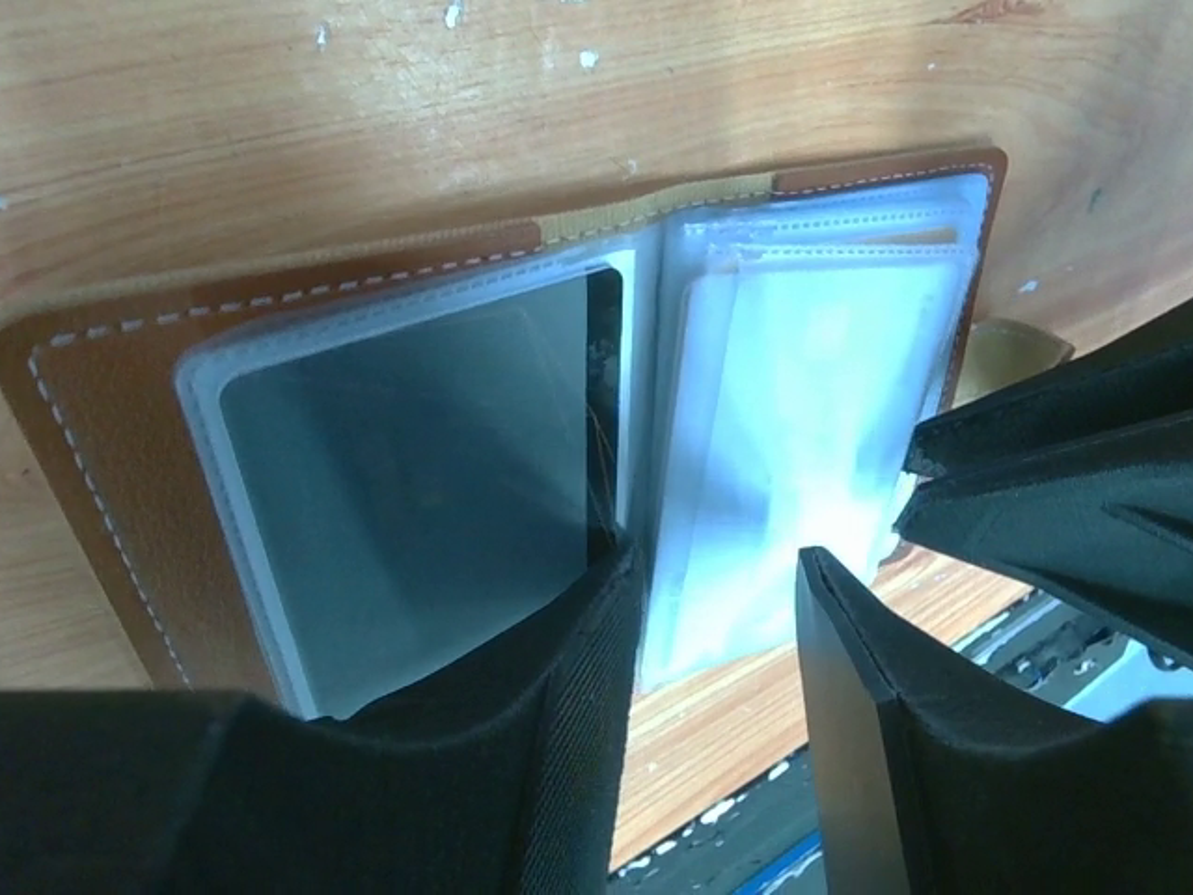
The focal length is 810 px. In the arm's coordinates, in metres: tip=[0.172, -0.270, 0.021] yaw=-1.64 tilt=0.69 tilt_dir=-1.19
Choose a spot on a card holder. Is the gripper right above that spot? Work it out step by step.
Card holder: pixel (349, 433)
Going straight down, the gripper lands at: (696, 540)
Gap right in the image ≈ -0.053 m
Gap up in the image ≈ 0.039 m
Image right, in the arm's axes = (cos(yaw), sin(yaw)) = (cos(-1.64), sin(-1.64)) = (-0.069, -0.998)
Image up, in the arm's axes = (-sin(yaw), cos(yaw)) = (0.998, -0.069)
Move = gap right × image right + gap up × image up = -0.053 × (-0.069, -0.998) + 0.039 × (0.998, -0.069) = (0.043, 0.050) m
Target = tip + move = (0.172, -0.270) + (0.043, 0.050) = (0.215, -0.220) m
Length of the move = √(0.043² + 0.050²) = 0.066 m
Lined up (within 0.02 m)? 0.066 ≥ 0.02, so no
